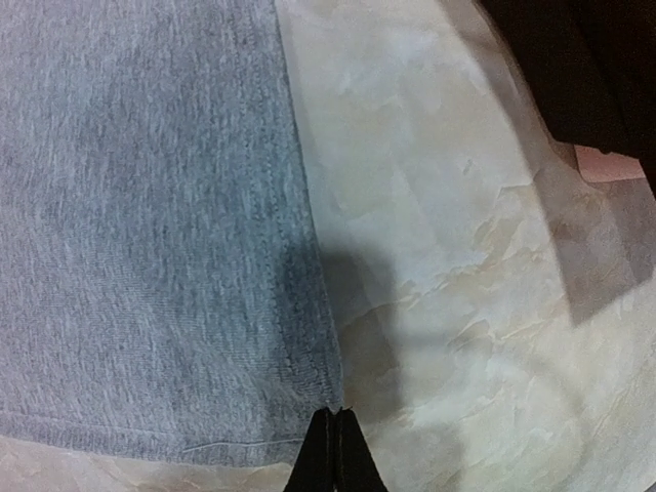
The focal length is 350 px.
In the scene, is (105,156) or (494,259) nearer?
(105,156)

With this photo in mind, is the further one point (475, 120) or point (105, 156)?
point (475, 120)

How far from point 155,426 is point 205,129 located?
10.9 cm

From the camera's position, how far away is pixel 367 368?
121 mm

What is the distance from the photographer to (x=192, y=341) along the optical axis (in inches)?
4.28

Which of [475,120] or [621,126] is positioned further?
[475,120]

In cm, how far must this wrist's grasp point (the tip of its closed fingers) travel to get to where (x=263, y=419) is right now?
3.2

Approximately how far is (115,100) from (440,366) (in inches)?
6.23

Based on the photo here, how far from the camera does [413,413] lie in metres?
0.124

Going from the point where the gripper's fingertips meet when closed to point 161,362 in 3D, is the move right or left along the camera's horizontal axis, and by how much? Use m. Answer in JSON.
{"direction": "left", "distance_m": 0.059}

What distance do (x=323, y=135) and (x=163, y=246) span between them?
66 millimetres

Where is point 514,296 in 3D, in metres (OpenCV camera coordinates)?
(0.076, 0.021, 0.130)

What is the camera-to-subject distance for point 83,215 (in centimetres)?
10.3

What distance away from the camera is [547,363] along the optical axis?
135 millimetres

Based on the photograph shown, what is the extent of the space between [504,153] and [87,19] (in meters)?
0.185

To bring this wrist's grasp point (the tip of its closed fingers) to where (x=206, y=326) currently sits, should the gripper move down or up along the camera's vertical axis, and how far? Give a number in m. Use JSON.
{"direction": "up", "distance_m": 0.026}

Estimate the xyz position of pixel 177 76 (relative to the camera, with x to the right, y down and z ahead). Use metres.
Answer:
(-0.055, -0.061, 0.108)

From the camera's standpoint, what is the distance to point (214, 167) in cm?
11.1

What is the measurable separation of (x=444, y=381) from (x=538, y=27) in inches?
5.62

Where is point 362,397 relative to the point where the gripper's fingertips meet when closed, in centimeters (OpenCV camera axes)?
(1.1, 0.3, 2.7)

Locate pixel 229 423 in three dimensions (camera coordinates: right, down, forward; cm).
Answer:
(-3.6, 6.4, 11.0)

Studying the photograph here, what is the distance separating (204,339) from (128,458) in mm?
66

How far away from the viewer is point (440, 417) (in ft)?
0.413

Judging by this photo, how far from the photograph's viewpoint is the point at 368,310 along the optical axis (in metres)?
0.121

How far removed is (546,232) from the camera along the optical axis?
0.437 ft
